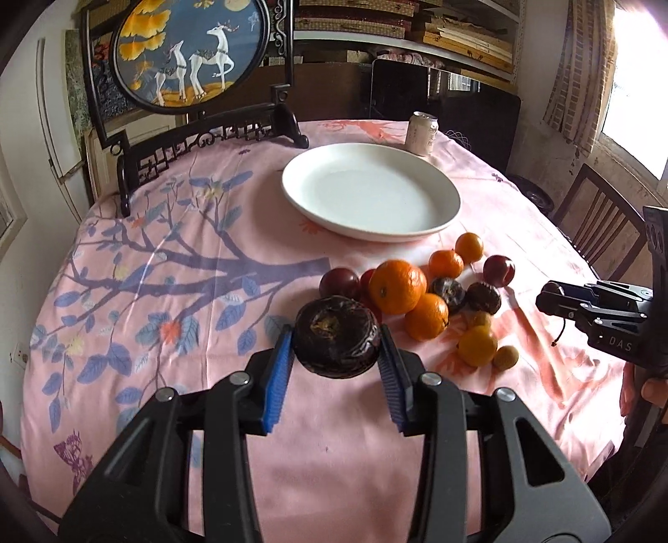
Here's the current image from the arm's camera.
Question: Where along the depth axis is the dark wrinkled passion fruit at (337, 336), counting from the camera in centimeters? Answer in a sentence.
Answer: The distance between the lens and the dark wrinkled passion fruit at (337, 336) is 10.3 centimetres.

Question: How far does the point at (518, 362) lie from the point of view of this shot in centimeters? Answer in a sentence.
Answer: The z-distance from the camera to the point at (518, 362) is 19.5 centimetres.

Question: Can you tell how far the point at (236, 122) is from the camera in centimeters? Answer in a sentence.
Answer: In camera coordinates, the point at (236, 122) has a depth of 43.4 centimetres.

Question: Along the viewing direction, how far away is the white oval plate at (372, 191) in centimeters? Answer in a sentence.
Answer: From the lens, the white oval plate at (372, 191) is about 36.9 centimetres away.

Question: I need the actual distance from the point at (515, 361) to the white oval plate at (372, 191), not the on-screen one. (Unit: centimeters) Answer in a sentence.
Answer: The direct distance between the point at (515, 361) and the white oval plate at (372, 191) works out to 29.5 centimetres.

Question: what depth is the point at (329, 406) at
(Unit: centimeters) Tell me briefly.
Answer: The point at (329, 406) sits 17.5 centimetres from the camera.

